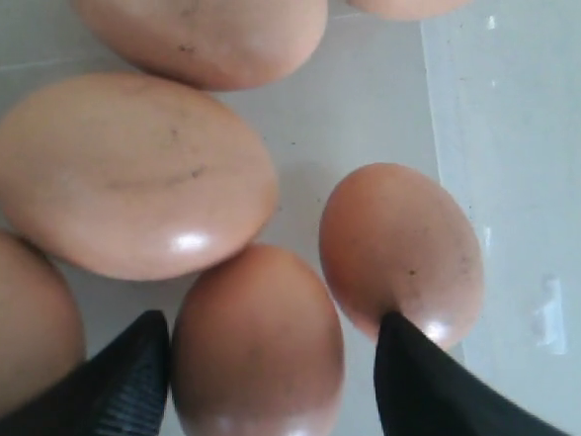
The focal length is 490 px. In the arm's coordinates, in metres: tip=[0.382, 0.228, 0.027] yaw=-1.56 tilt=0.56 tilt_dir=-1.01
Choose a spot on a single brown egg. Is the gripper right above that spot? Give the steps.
Single brown egg: at (257, 357)
Going straight down, the gripper lands at: (275, 345)
Gap right in the picture ≈ -0.012 m
Gap up in the picture ≈ 0.003 m
Picture right, in the arm's axes = (cos(yaw), sin(yaw)) = (cos(-1.56), sin(-1.56)) = (0.011, -1.000)
Picture up, in the arm's axes = (-sin(yaw), cos(yaw)) = (1.000, 0.011)
Move = gap right · picture right + gap up · picture up = -0.012 · (0.011, -1.000) + 0.003 · (1.000, 0.011) = (0.003, 0.012) m
New position = tip + move = (0.382, 0.228) + (0.003, 0.012) = (0.385, 0.240) m
Length of the move = √(0.003² + 0.012²) = 0.012 m
Lined up (within 0.02 m)? 0.012 < 0.02, so yes
